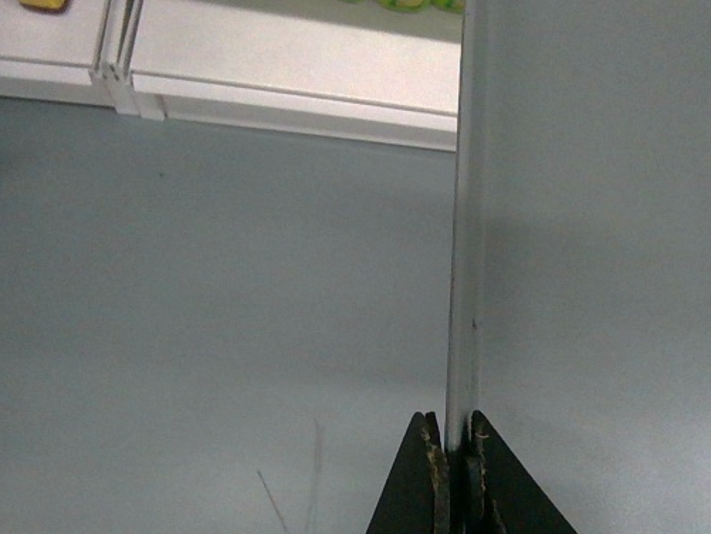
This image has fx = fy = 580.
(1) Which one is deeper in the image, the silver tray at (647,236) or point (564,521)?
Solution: silver tray at (647,236)
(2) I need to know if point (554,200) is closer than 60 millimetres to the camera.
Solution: No
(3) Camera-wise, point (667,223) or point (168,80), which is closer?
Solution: point (667,223)
